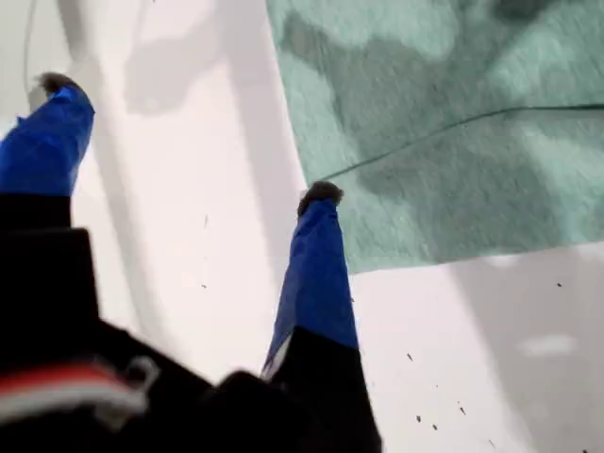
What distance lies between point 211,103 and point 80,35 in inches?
4.32

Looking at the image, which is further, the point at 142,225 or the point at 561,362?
the point at 142,225

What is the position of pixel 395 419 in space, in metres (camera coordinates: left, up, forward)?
(-0.053, -0.107, 0.257)

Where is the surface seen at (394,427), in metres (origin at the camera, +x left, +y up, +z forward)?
(-0.053, -0.112, 0.260)

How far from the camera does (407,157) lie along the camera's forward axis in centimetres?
20.8

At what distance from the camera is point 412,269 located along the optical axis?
21.9 cm

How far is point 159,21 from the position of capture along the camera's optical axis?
9.93 inches

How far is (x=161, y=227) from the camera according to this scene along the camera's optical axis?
1.027ft

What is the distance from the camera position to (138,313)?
36.7 centimetres

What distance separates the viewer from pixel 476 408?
0.226m

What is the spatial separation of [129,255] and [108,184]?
0.178 feet

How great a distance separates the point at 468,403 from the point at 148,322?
242 mm

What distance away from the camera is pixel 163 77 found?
0.867 feet

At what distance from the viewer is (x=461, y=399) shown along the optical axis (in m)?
0.229

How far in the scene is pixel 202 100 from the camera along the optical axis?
254 millimetres

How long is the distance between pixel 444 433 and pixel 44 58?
1.118ft

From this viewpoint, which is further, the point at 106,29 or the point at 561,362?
the point at 106,29

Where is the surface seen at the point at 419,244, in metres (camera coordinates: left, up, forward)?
(-0.055, -0.008, 0.214)

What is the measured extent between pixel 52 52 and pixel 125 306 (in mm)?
192

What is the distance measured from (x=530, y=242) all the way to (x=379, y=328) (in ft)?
0.288

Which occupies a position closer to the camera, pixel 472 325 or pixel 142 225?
pixel 472 325
